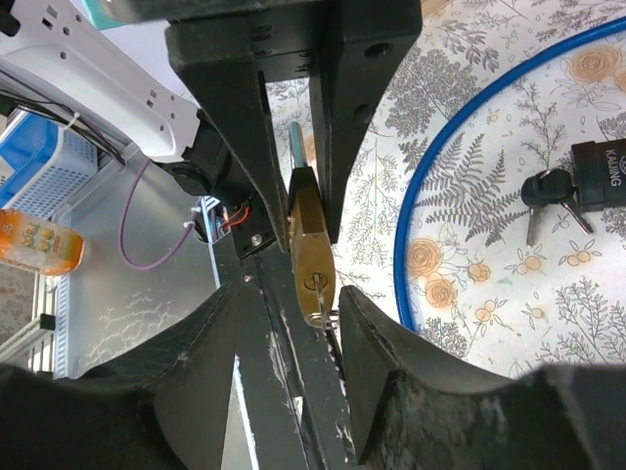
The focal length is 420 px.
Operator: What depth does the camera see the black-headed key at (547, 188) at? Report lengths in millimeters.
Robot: Around 367 millimeters.
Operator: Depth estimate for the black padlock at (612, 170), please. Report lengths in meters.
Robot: Around 0.339 meters.
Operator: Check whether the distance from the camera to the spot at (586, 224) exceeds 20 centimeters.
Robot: Yes.
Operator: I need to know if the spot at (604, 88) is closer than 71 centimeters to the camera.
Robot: Yes.
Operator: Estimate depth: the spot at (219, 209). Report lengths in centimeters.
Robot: Around 60.4 centimeters.
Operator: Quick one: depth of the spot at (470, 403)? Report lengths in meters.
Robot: Around 0.044 meters.
